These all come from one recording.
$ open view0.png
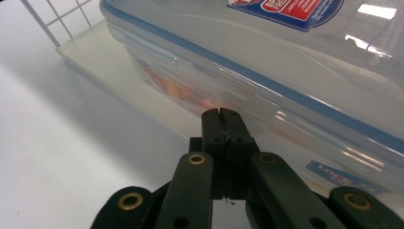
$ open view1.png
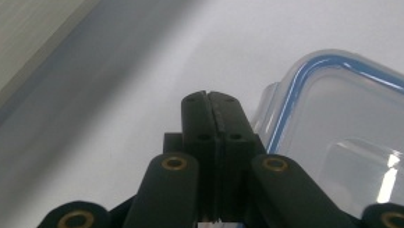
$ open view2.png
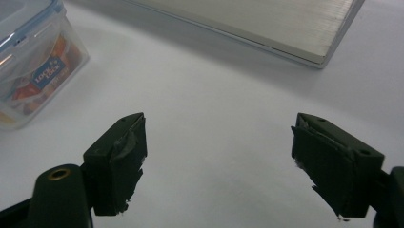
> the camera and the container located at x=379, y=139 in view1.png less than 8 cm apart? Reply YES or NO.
NO
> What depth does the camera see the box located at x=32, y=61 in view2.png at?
about 18.2 cm
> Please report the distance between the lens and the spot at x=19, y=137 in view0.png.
about 17.0 cm
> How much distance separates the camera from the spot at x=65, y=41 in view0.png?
about 21.6 cm
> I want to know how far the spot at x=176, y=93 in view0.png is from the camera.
about 16.1 cm
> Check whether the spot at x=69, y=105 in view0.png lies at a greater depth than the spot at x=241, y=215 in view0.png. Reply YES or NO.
YES
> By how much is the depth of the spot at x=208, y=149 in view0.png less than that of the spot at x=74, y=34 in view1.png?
8.8 cm
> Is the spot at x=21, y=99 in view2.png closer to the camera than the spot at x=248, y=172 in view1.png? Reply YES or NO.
NO
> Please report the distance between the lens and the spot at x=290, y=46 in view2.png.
about 20.8 cm
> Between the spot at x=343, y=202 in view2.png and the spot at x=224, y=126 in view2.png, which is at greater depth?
the spot at x=224, y=126 in view2.png
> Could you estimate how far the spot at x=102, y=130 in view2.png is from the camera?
about 18.9 cm
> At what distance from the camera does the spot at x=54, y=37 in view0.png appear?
about 23.4 cm
